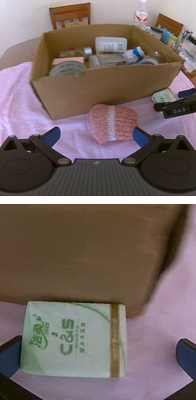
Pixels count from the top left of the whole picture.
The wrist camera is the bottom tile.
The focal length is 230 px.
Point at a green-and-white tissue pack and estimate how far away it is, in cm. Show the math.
Position in the image: (75, 340)
Edges: (22, 338), (126, 340)
Size in the image = sqrt((126 - 22)^2 + (340 - 338)^2) = 104 px
True size ≈ 5.8 cm
Distance = focal length * true size / size in the image = 230 * 5.8 / 104 = 12.8 cm
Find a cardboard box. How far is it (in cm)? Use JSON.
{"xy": [24, 248], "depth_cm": 9.9}
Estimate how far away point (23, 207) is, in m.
0.078
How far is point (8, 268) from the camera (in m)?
0.116
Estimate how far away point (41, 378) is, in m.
0.136
